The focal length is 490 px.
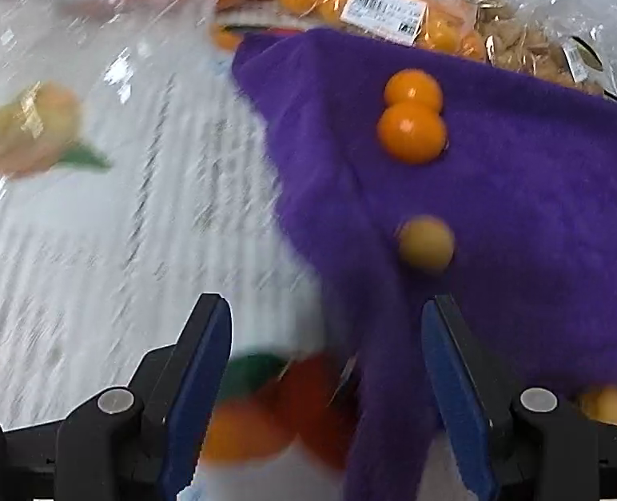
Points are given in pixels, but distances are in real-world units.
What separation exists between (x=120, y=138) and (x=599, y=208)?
29.2cm

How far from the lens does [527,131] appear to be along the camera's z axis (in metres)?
0.314

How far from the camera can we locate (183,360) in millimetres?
91

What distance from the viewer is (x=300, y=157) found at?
8.15 inches

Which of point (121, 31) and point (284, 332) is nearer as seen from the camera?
point (284, 332)

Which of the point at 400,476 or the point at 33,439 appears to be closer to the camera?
the point at 33,439

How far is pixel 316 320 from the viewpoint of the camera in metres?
0.198

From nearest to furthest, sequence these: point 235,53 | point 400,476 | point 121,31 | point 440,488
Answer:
point 400,476 < point 440,488 < point 121,31 < point 235,53

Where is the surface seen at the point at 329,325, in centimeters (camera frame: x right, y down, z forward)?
(0.8, 3.1, 19.8)

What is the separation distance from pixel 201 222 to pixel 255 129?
2.83 inches

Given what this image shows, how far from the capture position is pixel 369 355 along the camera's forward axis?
0.143 metres

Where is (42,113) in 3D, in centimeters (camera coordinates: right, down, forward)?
(-13.6, -6.5, 21.6)

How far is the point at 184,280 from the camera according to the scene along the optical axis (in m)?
0.194

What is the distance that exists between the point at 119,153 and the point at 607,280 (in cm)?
27.0

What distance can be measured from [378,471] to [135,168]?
16.9 cm

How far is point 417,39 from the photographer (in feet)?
1.087

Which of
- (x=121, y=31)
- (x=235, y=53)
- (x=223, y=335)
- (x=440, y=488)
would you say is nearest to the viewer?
(x=223, y=335)

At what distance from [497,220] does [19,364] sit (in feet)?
0.776

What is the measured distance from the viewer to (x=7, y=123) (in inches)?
7.83

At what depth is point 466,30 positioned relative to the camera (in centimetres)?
33.7

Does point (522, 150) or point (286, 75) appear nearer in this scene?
point (286, 75)

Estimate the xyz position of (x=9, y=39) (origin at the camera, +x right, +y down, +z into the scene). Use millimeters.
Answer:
(-154, -100, 198)

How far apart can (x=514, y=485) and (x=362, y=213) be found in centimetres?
13.0
